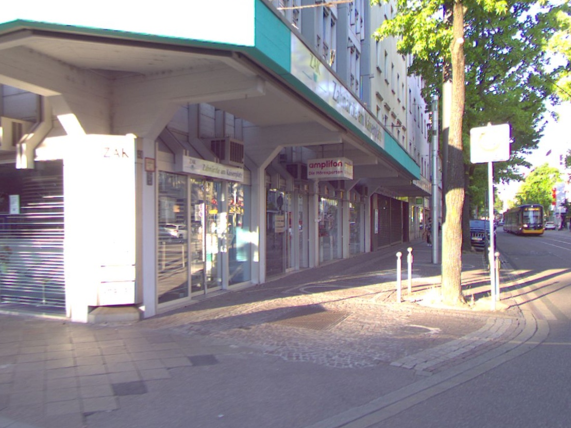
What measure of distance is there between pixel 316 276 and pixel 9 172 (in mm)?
9537

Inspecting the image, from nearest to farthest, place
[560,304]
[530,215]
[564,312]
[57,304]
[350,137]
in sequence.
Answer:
[57,304] → [564,312] → [560,304] → [350,137] → [530,215]

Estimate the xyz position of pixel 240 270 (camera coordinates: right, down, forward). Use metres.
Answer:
(-1.06, 1.28, 11.92)

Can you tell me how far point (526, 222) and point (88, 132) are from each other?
6039 centimetres

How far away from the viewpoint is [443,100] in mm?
26229

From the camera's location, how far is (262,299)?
9.38m

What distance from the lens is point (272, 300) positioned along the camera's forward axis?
30.3 feet

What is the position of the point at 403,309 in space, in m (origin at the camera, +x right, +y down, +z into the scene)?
(1.93, 1.55, 8.93)

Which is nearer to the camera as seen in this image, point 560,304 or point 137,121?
point 137,121

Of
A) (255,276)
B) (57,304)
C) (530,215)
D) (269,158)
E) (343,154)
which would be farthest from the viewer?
(530,215)

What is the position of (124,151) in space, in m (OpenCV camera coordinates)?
(-2.34, -0.88, 7.20)

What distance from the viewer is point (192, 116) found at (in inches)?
389

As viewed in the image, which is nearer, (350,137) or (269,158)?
(350,137)

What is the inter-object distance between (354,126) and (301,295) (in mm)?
3716

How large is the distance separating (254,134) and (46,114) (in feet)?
16.8

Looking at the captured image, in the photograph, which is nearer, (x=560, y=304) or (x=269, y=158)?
(x=560, y=304)

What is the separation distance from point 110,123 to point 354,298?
5435mm

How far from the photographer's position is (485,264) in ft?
61.7

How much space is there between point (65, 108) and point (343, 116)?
5275 mm

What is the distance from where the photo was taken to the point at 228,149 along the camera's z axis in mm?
10014

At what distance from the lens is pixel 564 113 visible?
1057 inches

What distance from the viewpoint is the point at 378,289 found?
11132 mm

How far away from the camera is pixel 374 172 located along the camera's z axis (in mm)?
20427
